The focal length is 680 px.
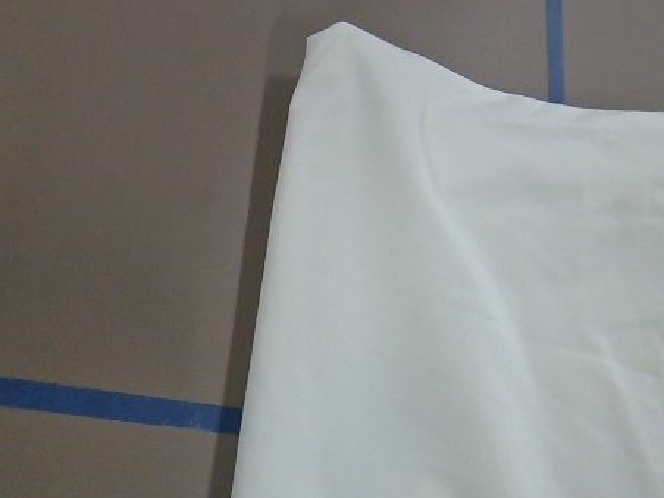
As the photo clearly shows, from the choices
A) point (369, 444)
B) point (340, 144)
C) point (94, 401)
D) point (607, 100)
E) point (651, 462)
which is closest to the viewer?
point (94, 401)

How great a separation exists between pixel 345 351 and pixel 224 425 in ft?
0.18

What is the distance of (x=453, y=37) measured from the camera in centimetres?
35.1

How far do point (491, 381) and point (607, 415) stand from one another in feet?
0.20

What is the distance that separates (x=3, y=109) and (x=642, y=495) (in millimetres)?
313

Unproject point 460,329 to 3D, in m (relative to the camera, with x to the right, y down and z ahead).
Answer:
(0.052, 0.033, 0.285)

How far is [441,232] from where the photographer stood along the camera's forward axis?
291mm

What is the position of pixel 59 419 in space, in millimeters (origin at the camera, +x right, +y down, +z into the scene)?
(-97, 61, 238)

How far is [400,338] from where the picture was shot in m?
0.28

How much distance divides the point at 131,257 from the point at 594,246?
20.9 cm

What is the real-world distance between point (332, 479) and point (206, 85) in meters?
0.17

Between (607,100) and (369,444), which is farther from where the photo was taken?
(607,100)

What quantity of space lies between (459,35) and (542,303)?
0.14 metres

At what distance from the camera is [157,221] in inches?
10.64

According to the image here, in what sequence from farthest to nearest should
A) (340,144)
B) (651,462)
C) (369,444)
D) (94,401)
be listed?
(651,462)
(340,144)
(369,444)
(94,401)

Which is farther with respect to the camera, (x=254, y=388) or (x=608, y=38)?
(x=608, y=38)

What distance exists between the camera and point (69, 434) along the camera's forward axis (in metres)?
0.24

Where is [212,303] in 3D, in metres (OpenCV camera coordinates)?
(-0.048, 0.022, 0.269)

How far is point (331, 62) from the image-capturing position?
28.9 cm

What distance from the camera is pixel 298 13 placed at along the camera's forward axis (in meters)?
0.32

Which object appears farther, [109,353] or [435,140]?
[435,140]

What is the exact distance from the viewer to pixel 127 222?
10.46 inches

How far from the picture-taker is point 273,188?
29.3 cm
